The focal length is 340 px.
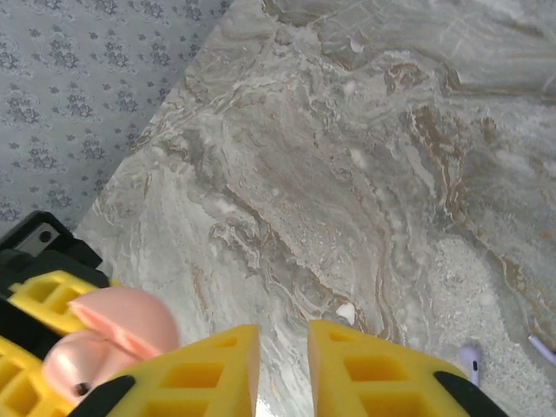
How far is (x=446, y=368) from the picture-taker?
6.4 cm

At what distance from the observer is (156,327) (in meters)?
0.11

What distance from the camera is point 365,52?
46.3 centimetres

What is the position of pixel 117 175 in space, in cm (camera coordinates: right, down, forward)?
(-30.9, -6.5, 64.6)

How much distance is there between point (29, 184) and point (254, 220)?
454mm

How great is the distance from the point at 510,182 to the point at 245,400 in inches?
13.61

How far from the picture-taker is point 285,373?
355 mm

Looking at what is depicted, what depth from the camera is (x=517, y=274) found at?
0.954 ft

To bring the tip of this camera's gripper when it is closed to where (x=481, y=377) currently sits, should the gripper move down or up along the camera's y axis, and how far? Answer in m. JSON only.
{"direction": "down", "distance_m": 0.104}

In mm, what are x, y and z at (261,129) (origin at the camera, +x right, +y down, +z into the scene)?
(-27, -117, 504)

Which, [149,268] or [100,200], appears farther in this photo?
[100,200]

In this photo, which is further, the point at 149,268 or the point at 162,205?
the point at 162,205

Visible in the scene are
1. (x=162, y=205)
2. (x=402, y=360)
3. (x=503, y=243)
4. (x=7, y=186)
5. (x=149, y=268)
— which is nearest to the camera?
(x=402, y=360)

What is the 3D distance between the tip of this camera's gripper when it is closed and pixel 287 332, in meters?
0.29

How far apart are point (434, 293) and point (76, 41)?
66.2cm

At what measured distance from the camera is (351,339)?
7.8 cm

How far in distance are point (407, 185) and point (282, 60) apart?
0.996ft

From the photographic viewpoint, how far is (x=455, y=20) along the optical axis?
0.41m

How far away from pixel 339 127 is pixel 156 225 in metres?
0.32

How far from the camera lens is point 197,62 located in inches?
25.87

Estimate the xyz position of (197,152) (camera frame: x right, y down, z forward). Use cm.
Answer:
(-13.4, -9.3, 55.7)

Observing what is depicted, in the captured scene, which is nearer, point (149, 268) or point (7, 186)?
point (149, 268)

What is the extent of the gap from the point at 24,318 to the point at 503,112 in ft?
1.39

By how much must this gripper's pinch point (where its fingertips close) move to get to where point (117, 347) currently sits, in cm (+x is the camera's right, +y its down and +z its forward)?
(-5.7, 1.3, 2.3)

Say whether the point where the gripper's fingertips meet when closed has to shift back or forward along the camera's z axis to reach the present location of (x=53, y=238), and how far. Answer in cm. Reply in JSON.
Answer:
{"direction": "forward", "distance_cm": 8.5}

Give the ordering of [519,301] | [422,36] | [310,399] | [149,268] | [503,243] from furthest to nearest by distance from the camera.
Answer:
[149,268]
[422,36]
[310,399]
[503,243]
[519,301]

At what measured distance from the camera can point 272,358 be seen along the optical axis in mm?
368
